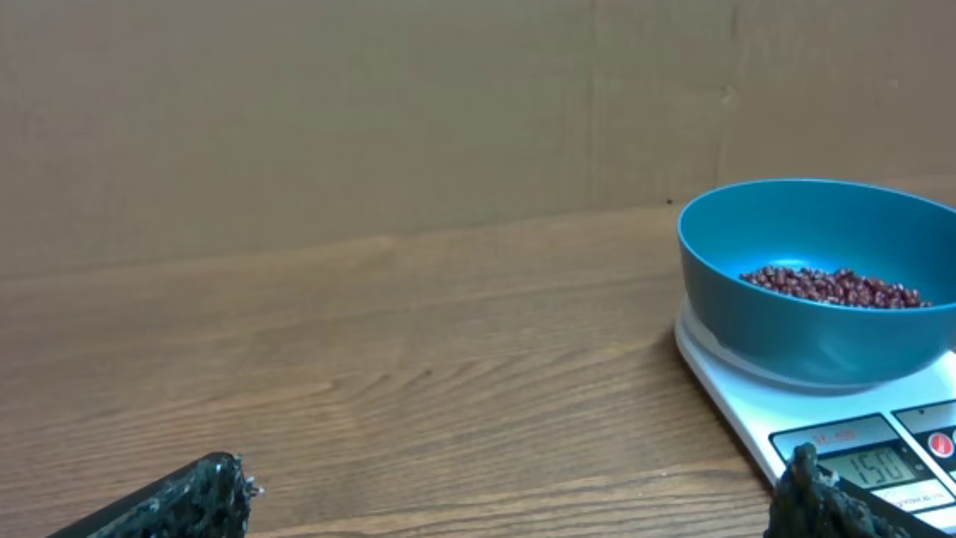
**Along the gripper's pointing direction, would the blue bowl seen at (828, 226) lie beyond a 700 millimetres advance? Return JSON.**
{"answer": false}

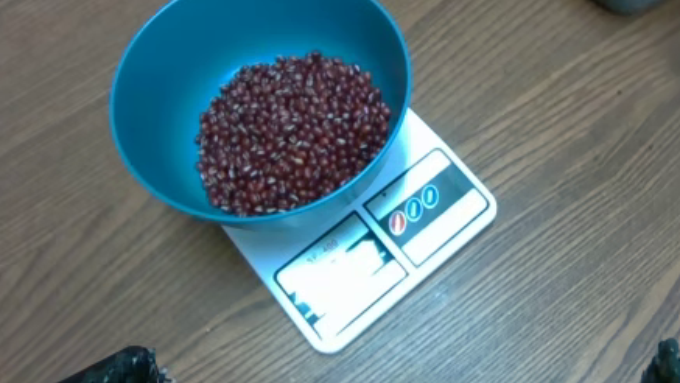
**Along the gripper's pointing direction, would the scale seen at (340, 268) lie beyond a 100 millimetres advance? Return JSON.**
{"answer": true}

